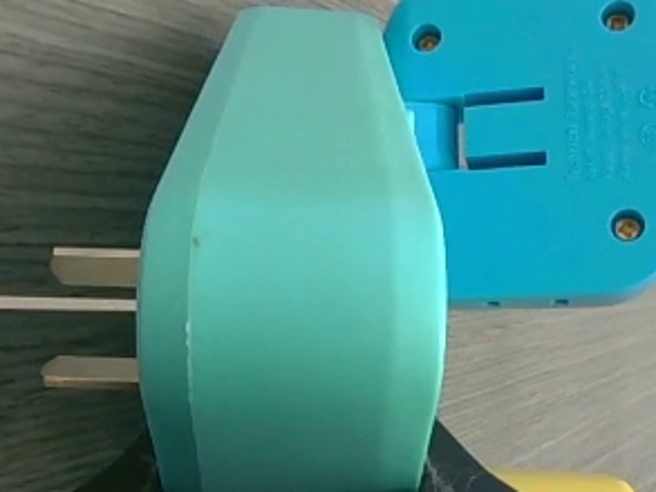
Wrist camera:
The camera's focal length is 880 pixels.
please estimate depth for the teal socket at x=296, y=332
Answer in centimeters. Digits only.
8.7

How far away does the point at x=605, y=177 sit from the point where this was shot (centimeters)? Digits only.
16.0

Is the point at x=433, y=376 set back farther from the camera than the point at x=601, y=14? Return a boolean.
false

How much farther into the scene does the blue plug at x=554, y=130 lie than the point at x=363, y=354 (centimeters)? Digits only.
7.6

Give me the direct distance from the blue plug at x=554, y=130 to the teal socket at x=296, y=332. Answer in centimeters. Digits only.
9.4

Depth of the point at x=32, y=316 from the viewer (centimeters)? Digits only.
15.2

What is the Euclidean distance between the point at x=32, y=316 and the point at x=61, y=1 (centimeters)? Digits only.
5.9

